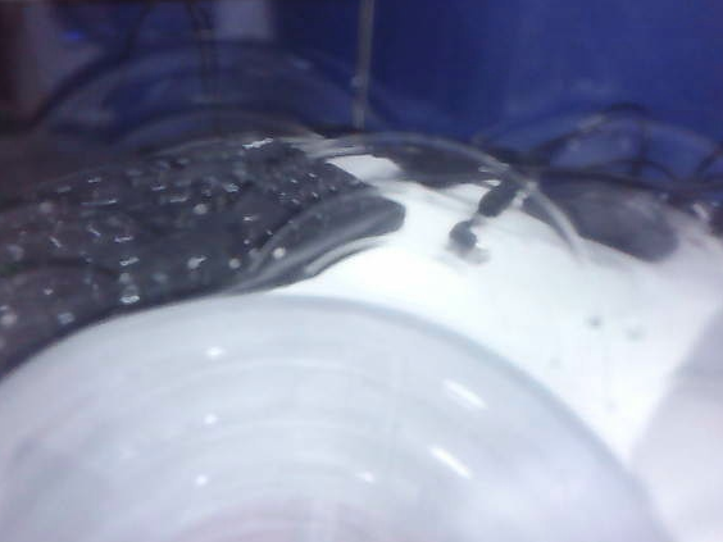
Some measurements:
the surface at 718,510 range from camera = 8.4 in.
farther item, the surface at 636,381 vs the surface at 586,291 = The surface at 586,291.
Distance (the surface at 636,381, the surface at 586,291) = 3.2 in.
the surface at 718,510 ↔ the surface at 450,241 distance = 8.5 in.
